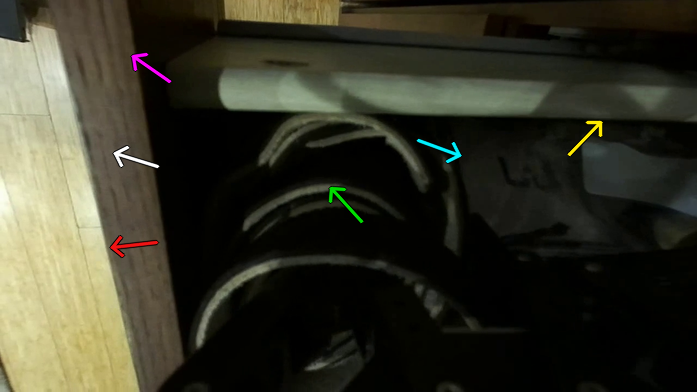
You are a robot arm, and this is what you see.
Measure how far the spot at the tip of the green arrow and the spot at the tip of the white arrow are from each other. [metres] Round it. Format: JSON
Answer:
{"value_m": 0.07}
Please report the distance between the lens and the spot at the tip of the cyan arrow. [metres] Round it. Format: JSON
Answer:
{"value_m": 0.20}
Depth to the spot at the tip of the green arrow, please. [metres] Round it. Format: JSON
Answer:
{"value_m": 0.14}
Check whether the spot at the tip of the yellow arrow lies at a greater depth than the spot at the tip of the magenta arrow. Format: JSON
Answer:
{"value": true}
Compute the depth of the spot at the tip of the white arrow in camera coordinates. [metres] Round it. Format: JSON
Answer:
{"value_m": 0.10}
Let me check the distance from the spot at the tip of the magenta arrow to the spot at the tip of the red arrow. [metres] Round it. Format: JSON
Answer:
{"value_m": 0.05}
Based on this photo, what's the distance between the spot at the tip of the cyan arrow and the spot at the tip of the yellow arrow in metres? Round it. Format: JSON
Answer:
{"value_m": 0.09}
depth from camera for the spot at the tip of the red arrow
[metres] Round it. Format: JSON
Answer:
{"value_m": 0.11}
